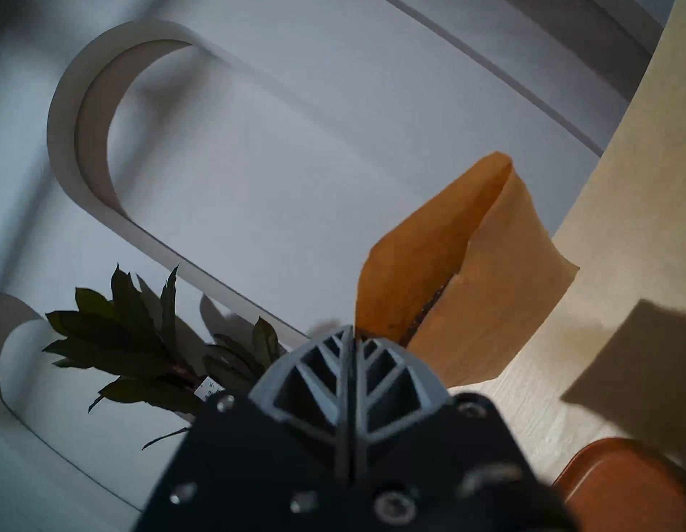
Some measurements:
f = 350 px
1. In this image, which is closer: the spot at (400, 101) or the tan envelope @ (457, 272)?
tan envelope @ (457, 272)
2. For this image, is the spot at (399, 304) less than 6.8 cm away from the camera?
No.
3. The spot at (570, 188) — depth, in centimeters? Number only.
132.1
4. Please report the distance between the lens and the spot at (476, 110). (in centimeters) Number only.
126.6
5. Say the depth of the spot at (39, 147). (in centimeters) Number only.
122.4
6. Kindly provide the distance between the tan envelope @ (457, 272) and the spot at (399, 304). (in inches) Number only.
1.1
